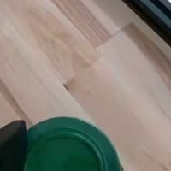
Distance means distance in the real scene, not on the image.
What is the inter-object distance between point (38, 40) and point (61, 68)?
0.115 feet

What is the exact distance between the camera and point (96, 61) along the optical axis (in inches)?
9.57

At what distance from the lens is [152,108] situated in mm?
228

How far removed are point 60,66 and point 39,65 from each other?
1.8 cm

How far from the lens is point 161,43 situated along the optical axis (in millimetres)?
251

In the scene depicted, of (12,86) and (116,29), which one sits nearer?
(12,86)

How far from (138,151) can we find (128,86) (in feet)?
0.175

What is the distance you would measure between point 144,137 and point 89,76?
2.67 inches

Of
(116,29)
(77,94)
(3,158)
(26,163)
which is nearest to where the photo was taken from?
(3,158)

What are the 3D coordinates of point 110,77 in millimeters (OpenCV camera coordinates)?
(22, -7, 238)

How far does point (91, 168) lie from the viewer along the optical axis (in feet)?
0.346

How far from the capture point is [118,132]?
8.70 inches

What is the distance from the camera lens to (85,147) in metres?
0.108

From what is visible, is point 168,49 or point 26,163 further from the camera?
point 168,49

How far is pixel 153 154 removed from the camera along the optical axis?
21.5cm

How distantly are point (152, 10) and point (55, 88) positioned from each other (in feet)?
0.354

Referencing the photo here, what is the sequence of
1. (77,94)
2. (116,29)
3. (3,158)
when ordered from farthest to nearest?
1. (116,29)
2. (77,94)
3. (3,158)

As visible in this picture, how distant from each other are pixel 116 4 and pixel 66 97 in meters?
0.104

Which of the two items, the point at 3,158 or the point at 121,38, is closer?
the point at 3,158

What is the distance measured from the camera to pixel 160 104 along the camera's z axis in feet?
0.753

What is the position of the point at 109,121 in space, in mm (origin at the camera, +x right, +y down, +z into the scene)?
(20, 29, 224)

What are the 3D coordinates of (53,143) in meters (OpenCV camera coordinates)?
(-0.012, 0.023, 0.108)

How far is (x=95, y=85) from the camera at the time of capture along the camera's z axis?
0.235m
